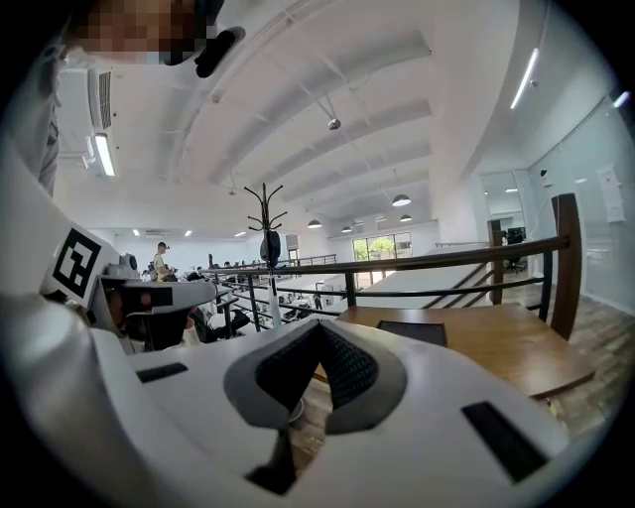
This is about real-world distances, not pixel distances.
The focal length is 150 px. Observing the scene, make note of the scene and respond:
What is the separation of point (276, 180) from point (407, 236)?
17.327 ft

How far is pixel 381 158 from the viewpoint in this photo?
3.820 meters

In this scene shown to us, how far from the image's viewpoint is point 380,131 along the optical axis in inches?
108.58

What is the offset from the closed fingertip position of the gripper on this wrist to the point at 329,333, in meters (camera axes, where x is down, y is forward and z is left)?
(0.003, -0.013, -0.014)

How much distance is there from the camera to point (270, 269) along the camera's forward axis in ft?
3.734

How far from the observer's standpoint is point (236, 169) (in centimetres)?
373.9

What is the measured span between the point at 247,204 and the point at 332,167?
323.0cm

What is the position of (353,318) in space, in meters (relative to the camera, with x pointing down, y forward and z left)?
(0.376, 0.775, -0.191)

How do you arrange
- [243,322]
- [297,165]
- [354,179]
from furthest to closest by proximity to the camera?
[354,179] → [297,165] → [243,322]

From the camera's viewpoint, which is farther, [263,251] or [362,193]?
[362,193]

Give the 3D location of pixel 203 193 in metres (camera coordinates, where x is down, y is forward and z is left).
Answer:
(-1.851, 4.021, 3.742)

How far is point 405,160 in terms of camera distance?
3.547m

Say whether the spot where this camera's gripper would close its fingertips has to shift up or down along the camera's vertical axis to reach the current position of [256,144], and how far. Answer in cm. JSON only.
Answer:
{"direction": "up", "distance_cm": 239.6}

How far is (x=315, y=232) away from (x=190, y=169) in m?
4.945

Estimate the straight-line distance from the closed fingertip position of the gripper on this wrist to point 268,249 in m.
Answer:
1.099

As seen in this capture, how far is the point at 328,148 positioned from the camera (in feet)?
10.939

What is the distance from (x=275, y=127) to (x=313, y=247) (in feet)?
14.941

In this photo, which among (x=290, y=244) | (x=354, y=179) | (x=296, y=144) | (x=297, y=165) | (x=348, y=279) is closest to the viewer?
(x=348, y=279)

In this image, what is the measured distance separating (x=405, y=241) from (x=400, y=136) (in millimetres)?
3828

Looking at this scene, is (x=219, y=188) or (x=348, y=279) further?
(x=219, y=188)

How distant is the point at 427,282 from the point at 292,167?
168.91 inches

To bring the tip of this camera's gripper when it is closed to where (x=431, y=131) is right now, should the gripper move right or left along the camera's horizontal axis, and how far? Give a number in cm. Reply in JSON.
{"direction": "right", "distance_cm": 255.1}

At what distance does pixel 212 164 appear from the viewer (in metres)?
3.220

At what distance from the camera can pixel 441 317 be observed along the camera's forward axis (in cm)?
59.7

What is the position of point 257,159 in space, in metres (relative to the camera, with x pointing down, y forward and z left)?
(-2.480, 3.539, 1.665)

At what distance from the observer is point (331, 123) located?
1.777m

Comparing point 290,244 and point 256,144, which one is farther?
point 290,244
